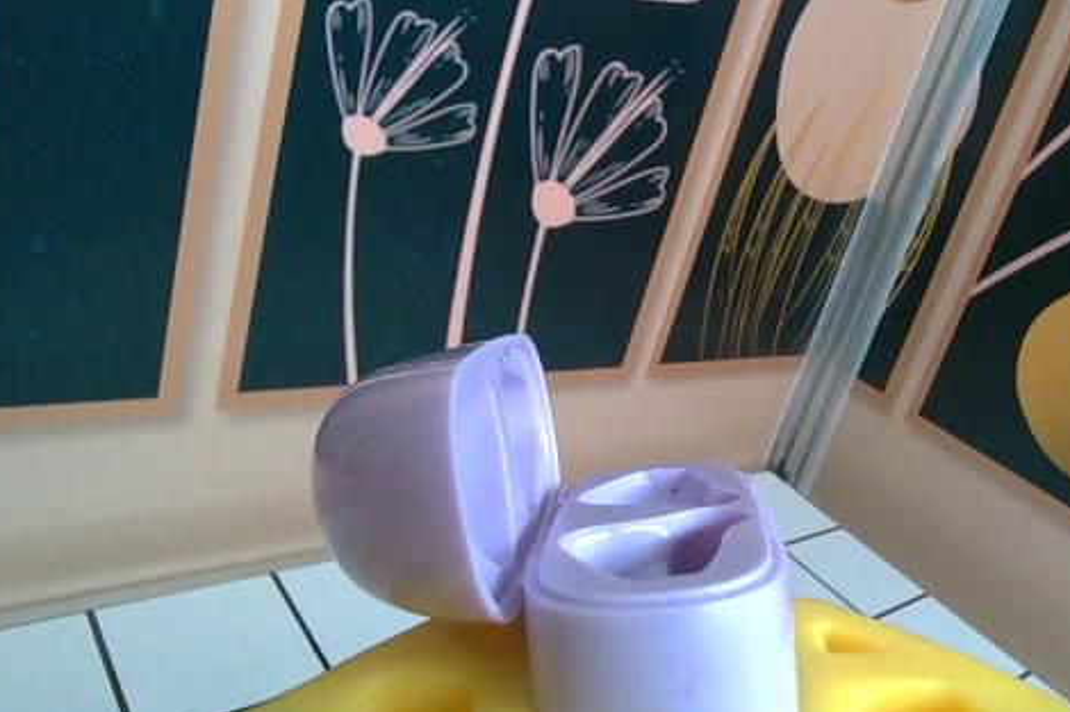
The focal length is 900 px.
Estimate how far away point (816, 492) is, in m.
0.962
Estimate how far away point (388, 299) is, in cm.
57.4
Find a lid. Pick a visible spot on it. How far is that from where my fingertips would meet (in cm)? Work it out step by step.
Where the fingertips would meet: at (676, 639), depth ≈ 9.4 cm
Lid: at (435, 465), depth ≈ 7.0 cm
Forward = object depth − fingertip depth = 7.0 − 9.4 = -2.4 cm
Right of the fingertips ≈ -1.9 cm
Down from the fingertips ≈ -2.2 cm
Distance = √(forward² + right² + down²) = √((-2.4)² + (-1.9)² + (-2.2)²) = 3.8 cm
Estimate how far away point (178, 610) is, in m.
0.511
